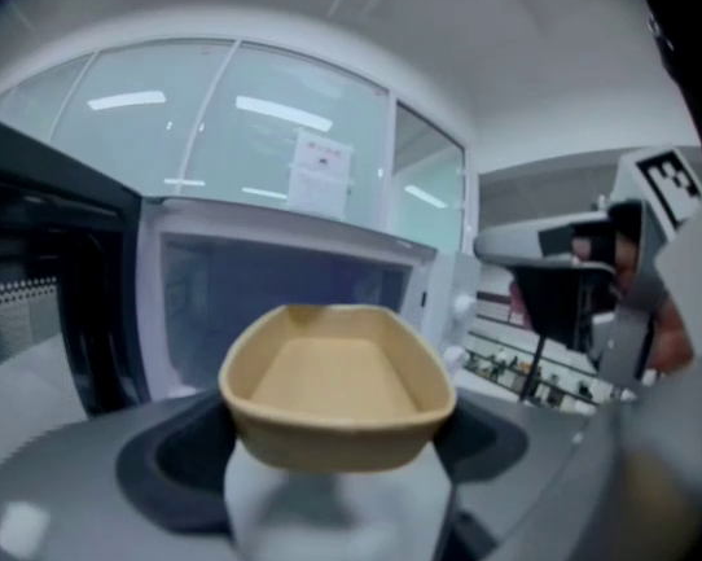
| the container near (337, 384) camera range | 127 mm |
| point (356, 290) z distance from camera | 363 mm |
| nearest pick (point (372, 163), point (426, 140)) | point (372, 163) |
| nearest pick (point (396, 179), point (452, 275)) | point (452, 275) |
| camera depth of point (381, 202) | 1159 mm |
